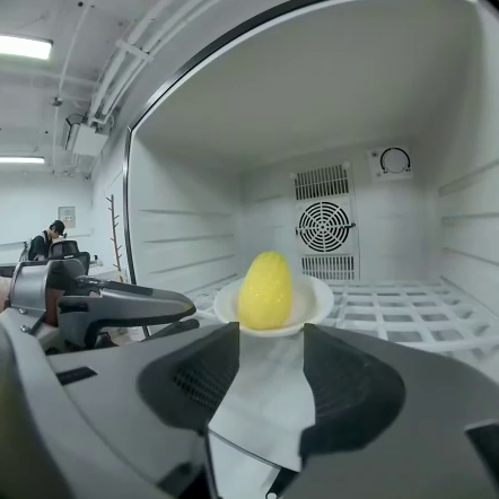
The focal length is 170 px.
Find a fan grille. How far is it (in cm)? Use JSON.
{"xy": [325, 225], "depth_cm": 26.7}
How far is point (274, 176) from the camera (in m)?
0.302
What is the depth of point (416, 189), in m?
0.199
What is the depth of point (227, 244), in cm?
32.1
